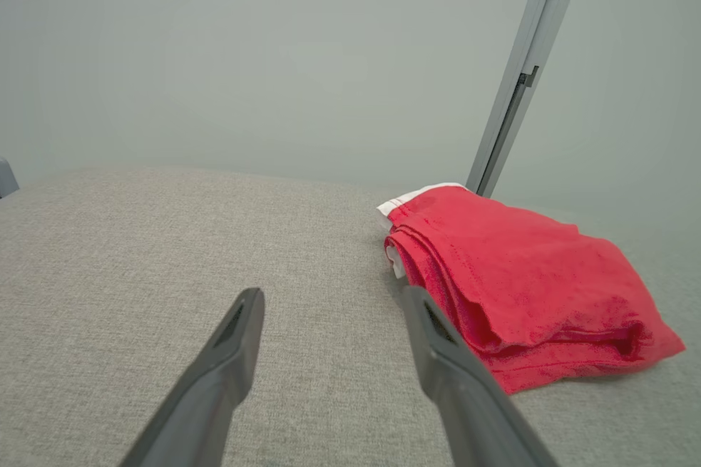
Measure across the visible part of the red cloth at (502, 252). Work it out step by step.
True size ≈ 16.3 cm
Endpoints: (444, 187), (609, 374)
Size in the image = sqrt((609 - 444)^2 + (374 - 187)^2) = 249 px
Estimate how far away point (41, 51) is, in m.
0.56
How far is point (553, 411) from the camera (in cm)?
18.9
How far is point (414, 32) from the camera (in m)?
0.57
